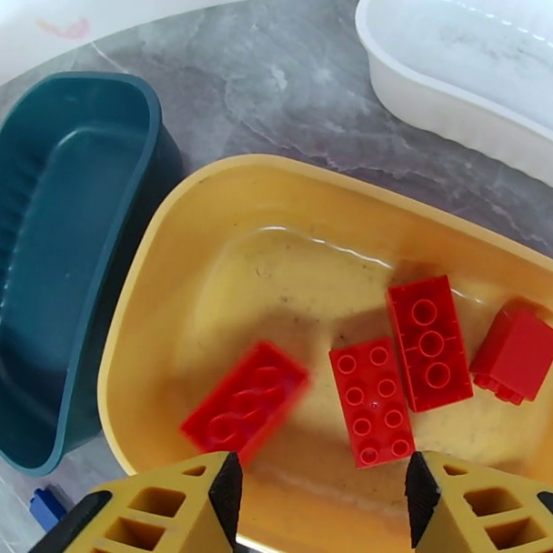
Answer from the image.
How far are you from the yellow tub at pixel (282, 250)? Measure from the fingertips. Approx. 14.3 cm
How far are you from the dark teal tub at pixel (82, 164)? Measure from the fingertips. Approx. 26.9 cm
